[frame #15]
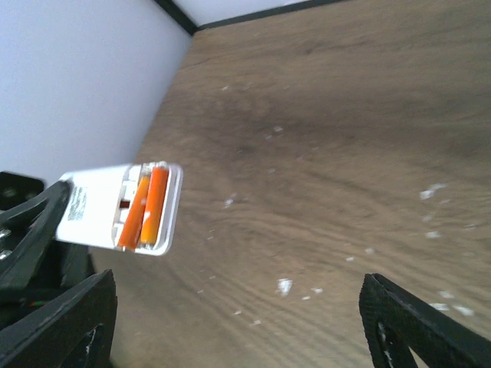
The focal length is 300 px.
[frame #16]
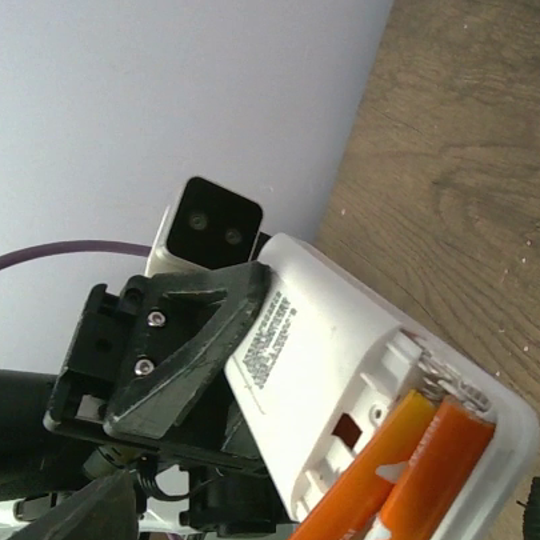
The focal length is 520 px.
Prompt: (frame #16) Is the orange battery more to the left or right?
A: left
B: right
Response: B: right

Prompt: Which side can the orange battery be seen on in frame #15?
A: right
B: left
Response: B: left

